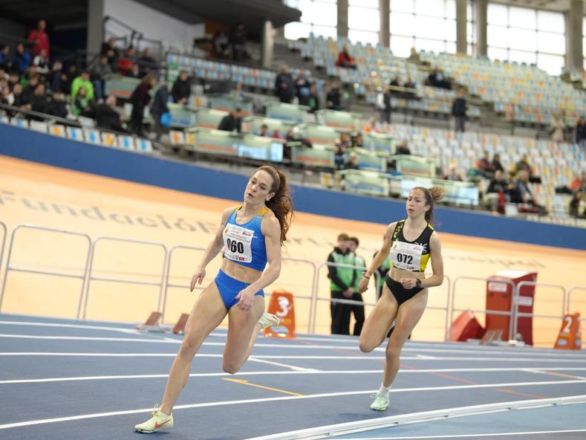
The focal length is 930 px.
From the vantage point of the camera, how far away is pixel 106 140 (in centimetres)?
2074

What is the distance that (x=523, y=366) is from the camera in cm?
1243

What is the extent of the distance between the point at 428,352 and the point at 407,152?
1435 centimetres

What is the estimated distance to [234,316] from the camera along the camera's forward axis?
619 cm

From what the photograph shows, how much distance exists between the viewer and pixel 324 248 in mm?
20454

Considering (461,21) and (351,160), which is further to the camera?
(461,21)

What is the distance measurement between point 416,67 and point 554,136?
6805mm

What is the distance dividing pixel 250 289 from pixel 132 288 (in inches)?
363

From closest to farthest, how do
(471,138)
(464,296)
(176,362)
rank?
1. (176,362)
2. (464,296)
3. (471,138)

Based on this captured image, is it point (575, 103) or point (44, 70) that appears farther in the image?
point (575, 103)

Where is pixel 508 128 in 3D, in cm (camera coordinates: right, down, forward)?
(871, -368, 3759)

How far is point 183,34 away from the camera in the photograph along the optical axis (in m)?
33.4

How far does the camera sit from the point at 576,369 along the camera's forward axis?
12577 mm

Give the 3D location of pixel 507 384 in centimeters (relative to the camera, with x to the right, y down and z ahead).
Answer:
(238, 182, 1035)

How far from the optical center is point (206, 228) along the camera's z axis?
18959 mm

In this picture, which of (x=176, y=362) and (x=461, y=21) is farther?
(x=461, y=21)

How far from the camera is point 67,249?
48.8 feet

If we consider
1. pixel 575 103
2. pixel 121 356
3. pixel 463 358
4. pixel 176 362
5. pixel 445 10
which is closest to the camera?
pixel 176 362

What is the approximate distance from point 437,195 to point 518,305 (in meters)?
9.41

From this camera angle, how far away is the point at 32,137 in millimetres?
19090

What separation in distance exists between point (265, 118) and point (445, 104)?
42.2 ft

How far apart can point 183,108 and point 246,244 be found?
17616mm

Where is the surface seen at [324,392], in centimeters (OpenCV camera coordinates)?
(30, 159, 864)
